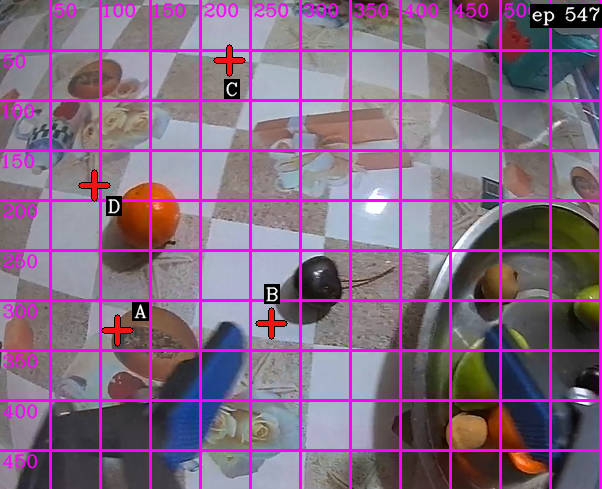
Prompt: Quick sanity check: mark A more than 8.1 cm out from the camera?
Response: yes

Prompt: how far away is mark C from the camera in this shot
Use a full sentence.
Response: The image puts mark C at a depth of 22.4 cm.

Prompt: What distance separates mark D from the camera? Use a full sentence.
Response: The distance between the lens and mark D is 19.1 cm.

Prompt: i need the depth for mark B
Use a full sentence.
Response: Mark B lies at roughly 18.2 cm from the camera.

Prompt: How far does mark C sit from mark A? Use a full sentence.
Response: The Euclidean distance from mark A to mark C measures 19.8 cm.

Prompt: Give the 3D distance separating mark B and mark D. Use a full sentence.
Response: From mark B to mark D it is 14.5 cm.

